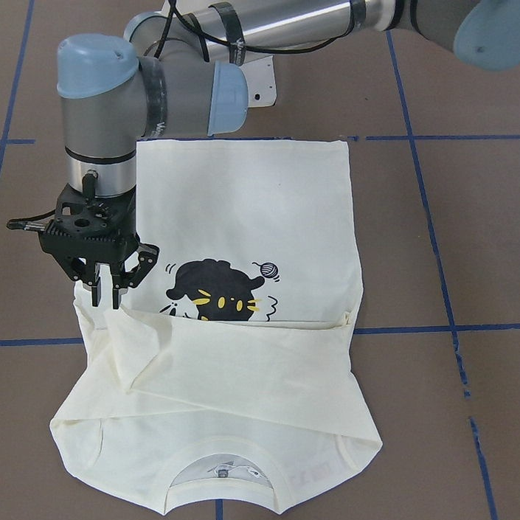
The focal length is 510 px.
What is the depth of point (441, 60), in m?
1.12
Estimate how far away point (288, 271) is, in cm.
88.1
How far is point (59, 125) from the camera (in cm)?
99.4
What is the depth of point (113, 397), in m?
0.78
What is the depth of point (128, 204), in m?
0.56
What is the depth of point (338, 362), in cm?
79.0
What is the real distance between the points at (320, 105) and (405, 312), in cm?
46.4
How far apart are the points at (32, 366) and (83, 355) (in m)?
0.08
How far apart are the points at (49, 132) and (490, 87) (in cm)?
91.4
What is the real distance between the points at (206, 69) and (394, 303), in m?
0.52
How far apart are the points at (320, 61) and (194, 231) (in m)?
0.50
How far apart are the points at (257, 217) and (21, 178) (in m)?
0.44
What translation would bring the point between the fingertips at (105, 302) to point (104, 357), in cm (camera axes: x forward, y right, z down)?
9.2, -2.8, 9.1
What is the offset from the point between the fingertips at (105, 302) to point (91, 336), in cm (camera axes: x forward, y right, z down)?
11.9, -5.6, 6.3
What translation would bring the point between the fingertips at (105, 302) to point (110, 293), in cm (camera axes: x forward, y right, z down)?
15.8, -3.7, -0.5
